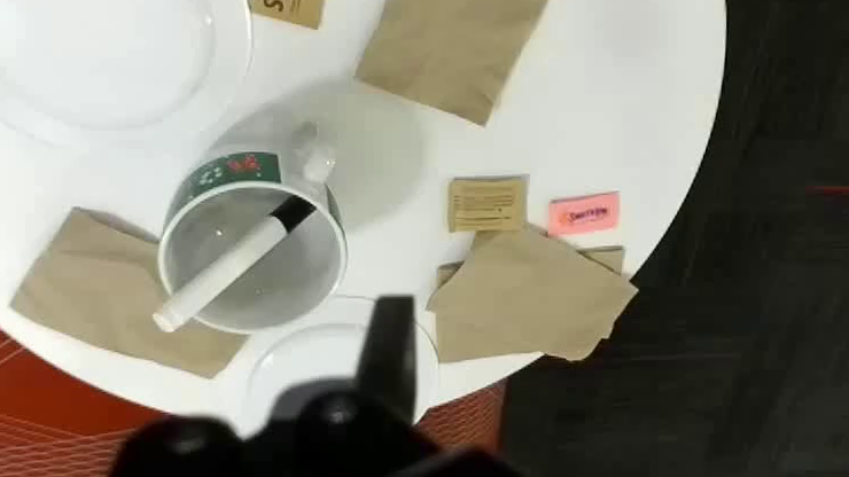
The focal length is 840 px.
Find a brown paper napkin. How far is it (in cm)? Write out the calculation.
Location: (85, 289)
Edges: (40, 254), (242, 349)
Size in the image = √((242 - 40)² + (349 - 254)²) = 223 px
Actual size ≈ 16.9 cm
Depth = focal length · actual size / size in the image = 840 · 16.9 / 223 = 63.7 cm
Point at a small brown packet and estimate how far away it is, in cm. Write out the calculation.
Location: (487, 204)
Edges: (448, 204), (526, 204)
Size in the image = 526 - 448 = 78 px
Actual size ≈ 6.4 cm
Depth = focal length · actual size / size in the image = 840 · 6.4 / 78 = 68.9 cm
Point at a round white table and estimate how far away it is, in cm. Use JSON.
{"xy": [637, 48], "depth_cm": 63.4}
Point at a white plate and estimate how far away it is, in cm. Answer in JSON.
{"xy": [90, 20], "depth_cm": 53.7}
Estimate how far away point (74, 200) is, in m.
0.603
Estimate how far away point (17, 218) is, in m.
0.603
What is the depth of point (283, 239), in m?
0.648
